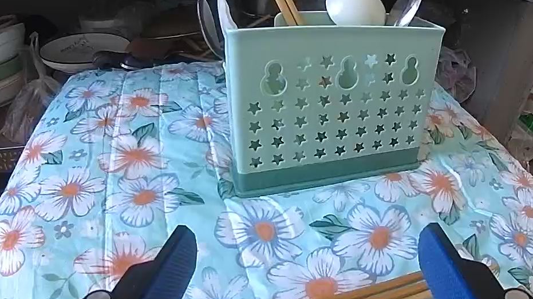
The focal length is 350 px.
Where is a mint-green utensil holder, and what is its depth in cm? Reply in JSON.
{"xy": [333, 114], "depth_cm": 28.8}
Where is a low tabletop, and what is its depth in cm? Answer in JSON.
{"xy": [77, 176], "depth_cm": 26.7}
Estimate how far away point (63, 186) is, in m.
0.255
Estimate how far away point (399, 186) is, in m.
0.311
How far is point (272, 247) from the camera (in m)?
0.253
